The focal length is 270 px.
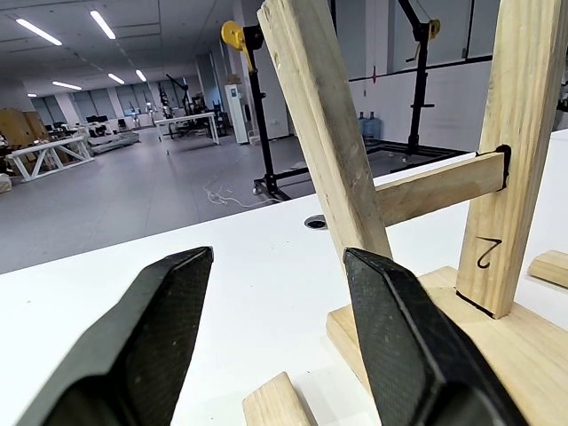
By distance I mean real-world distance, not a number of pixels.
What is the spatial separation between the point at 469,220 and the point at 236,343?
0.733ft

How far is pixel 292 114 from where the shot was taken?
0.476 ft

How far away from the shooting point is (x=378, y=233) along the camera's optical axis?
0.146 meters

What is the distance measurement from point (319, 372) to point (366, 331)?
15.4 centimetres

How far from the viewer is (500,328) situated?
0.198 metres

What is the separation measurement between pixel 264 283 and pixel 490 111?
259 mm

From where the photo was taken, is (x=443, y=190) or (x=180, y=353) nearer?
(x=180, y=353)

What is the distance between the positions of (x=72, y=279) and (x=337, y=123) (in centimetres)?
43.0

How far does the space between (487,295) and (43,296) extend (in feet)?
1.629

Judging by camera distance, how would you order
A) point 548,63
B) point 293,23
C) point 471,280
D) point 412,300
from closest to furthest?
point 412,300
point 293,23
point 548,63
point 471,280

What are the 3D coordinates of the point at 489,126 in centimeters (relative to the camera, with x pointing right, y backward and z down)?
(14.6, -19.2, -7.6)

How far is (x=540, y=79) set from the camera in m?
0.163

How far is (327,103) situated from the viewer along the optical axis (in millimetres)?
120

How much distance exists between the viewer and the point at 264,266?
35.1 centimetres

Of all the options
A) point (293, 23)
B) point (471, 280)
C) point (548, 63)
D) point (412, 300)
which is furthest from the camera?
point (471, 280)

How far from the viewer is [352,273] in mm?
93

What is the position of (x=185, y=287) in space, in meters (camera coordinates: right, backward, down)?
(-0.028, -0.076, 0.015)

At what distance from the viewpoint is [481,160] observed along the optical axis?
0.177 m

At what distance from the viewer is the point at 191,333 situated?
3.13 inches

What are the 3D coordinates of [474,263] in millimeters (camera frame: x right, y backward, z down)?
(152, -215, 24)

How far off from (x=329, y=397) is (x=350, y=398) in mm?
14

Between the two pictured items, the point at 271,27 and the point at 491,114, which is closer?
the point at 271,27

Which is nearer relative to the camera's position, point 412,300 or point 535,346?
point 412,300
